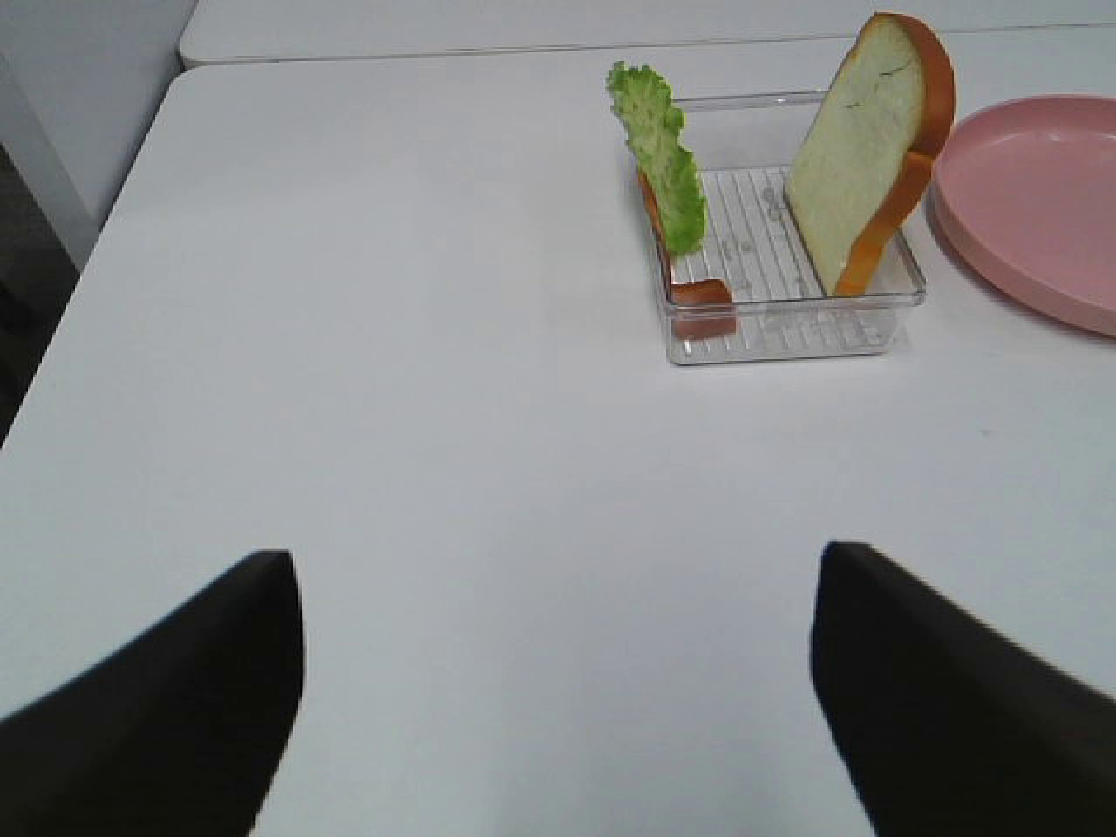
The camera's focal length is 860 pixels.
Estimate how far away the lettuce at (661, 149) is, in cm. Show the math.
Physical size ≈ 11.3 cm
Opposite edges: (630, 68), (699, 247)
Size in the image = √((699 − 630)² + (247 − 68)²) = 192 px
Depth = focal length × physical size / size in the image = 860 × 11.3 / 192 = 50.6 cm
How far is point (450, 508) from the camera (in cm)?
41.5
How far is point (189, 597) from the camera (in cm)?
38.8
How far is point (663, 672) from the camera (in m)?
0.36
